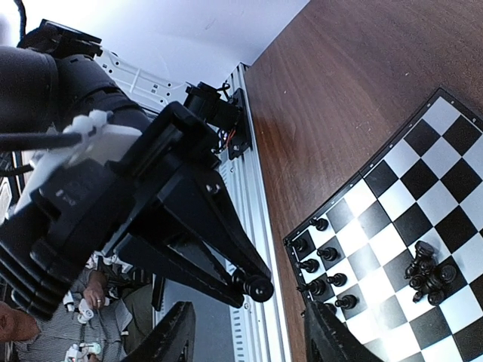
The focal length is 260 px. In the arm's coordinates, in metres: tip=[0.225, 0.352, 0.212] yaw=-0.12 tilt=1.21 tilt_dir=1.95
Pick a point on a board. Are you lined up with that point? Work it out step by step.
Board: pixel (418, 191)
Spot straight below the gripper: (405, 299)
Gap right in the picture ≈ 0.039 m
Gap up in the picture ≈ 0.095 m
Picture right, in the arm's axes = (cos(yaw), sin(yaw)) = (cos(-0.12), sin(-0.12)) = (0.993, -0.120)
Picture up, in the arm's axes = (-sin(yaw), cos(yaw)) = (0.120, 0.993)
Move = gap right * picture right + gap up * picture up = 0.039 * (0.993, -0.120) + 0.095 * (0.120, 0.993) = (0.050, 0.090) m
Goal = tip + move = (0.225, 0.352) + (0.050, 0.090) = (0.275, 0.442) m
Distance to move = sqrt(0.050^2 + 0.090^2) = 0.103 m
Lined up (within 0.02 m)? 0.103 >= 0.02, so no
